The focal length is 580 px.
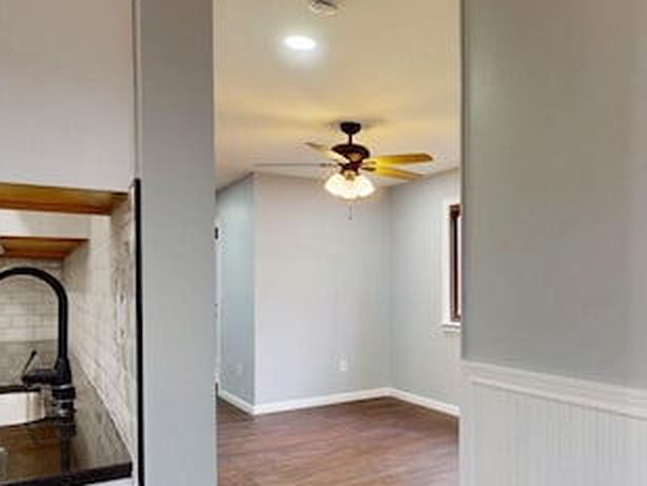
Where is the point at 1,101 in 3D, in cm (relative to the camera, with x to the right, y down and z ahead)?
(-57, -25, 124)

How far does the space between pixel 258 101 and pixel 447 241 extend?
247 centimetres

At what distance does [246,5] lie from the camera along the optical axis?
261 centimetres

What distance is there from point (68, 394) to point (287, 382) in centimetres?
422

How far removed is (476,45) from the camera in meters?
1.98

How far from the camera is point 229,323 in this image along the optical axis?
6.50m

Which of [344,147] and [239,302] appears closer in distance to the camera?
[344,147]

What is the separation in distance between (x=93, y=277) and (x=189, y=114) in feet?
3.46

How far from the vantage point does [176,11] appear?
1.27 meters

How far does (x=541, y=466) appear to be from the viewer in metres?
1.58

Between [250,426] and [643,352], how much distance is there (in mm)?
4370

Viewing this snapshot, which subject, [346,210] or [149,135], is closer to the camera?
[149,135]

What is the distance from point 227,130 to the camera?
4445 mm

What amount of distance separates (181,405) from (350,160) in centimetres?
305

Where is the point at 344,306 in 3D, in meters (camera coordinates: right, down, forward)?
(0.26, 0.68, 6.15)

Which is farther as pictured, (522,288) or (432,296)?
(432,296)

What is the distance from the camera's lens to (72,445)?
1.33 metres

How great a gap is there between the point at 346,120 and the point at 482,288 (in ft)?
7.91

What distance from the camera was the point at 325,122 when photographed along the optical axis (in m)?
4.16

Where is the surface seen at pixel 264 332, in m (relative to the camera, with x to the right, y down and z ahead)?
(-0.52, 0.87, 5.76)

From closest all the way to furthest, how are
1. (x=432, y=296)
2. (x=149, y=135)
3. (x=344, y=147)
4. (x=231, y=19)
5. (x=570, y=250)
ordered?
(x=149, y=135) < (x=570, y=250) < (x=231, y=19) < (x=344, y=147) < (x=432, y=296)

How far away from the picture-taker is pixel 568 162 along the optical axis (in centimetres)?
157

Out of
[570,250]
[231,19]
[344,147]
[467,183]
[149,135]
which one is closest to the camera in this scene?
[149,135]
